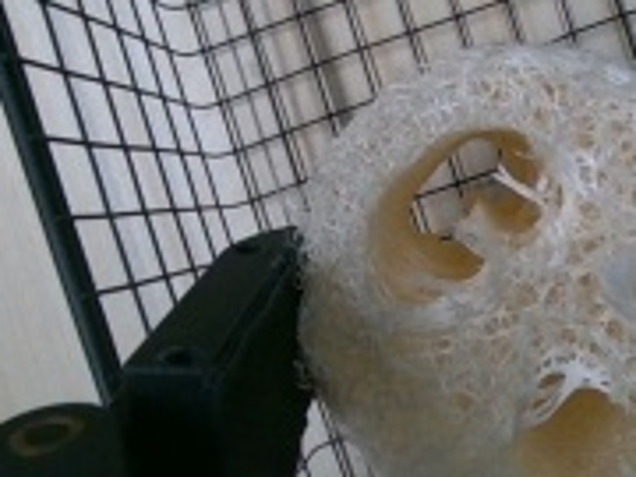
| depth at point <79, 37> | 215 mm |
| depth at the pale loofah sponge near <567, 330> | 70 mm |
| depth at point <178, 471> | 72 mm |
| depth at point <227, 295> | 82 mm |
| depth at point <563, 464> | 75 mm |
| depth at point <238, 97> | 204 mm |
